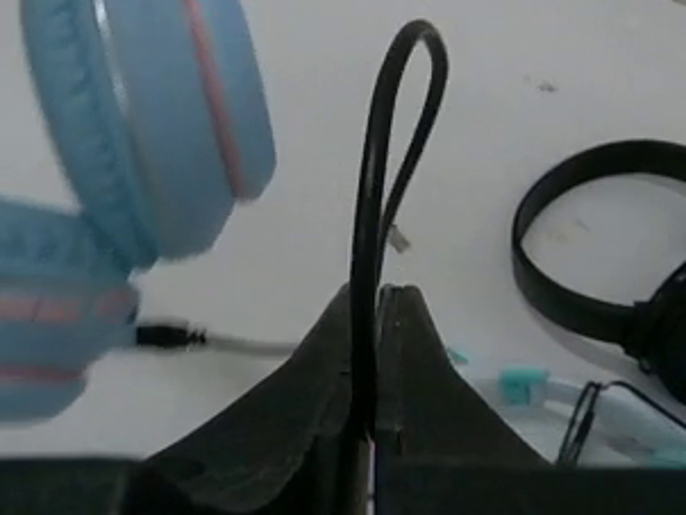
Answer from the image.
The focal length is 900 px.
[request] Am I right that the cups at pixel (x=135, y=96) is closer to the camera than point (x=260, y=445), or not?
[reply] no
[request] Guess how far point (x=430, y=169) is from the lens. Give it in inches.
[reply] 21.8 inches
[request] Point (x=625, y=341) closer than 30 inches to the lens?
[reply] yes
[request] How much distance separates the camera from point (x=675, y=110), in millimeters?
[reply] 584 millimeters
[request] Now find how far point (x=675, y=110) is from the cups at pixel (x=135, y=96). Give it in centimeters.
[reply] 46.2 centimeters
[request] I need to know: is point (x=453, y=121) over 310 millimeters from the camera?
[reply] yes
